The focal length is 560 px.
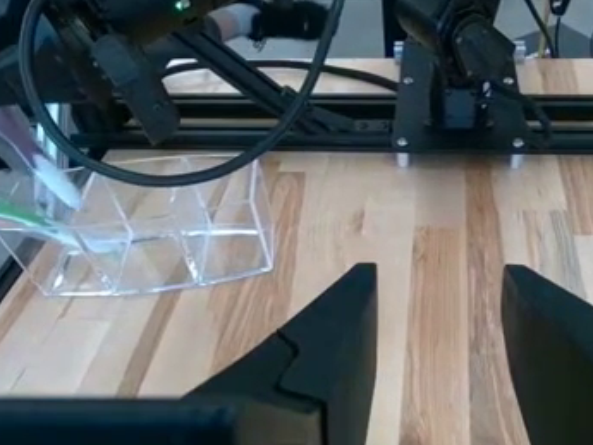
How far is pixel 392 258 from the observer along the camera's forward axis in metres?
0.444

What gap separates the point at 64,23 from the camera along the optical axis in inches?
12.07

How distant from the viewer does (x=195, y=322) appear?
17.12 inches

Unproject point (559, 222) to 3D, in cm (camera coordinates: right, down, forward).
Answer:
(21.9, 0.1, 43.9)

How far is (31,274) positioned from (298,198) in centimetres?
22.3

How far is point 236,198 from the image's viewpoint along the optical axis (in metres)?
0.525

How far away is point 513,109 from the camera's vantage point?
1.640 ft

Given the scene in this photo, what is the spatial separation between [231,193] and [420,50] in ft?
0.851

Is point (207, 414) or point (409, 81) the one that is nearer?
point (207, 414)

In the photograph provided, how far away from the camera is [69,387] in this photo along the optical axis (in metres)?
0.414

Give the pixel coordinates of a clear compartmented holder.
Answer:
(155,231)

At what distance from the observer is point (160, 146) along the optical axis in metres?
0.593

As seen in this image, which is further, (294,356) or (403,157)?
(403,157)

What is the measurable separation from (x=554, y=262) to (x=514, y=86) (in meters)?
0.188

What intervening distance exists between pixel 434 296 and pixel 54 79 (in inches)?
11.19

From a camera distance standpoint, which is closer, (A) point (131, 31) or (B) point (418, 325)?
(A) point (131, 31)

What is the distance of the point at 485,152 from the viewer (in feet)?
1.625

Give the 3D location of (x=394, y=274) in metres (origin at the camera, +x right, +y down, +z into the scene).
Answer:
(0.077, 0.040, 0.433)
